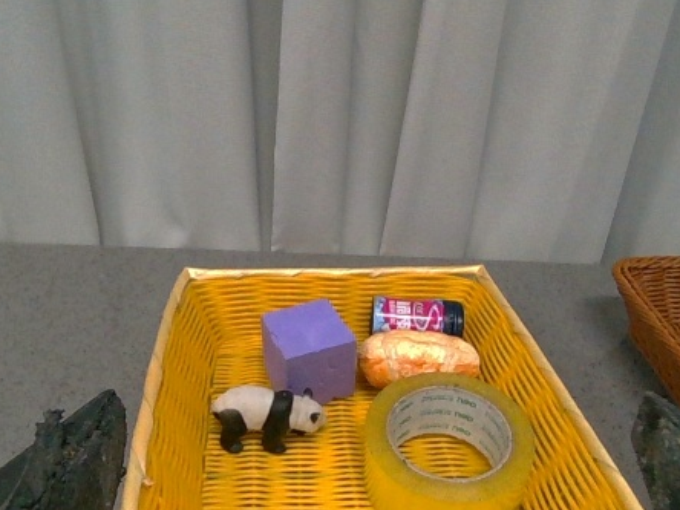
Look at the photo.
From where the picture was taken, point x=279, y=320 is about 48 centimetres away.
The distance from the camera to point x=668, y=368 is 52 centimetres.
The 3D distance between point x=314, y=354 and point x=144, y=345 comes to 19 centimetres.
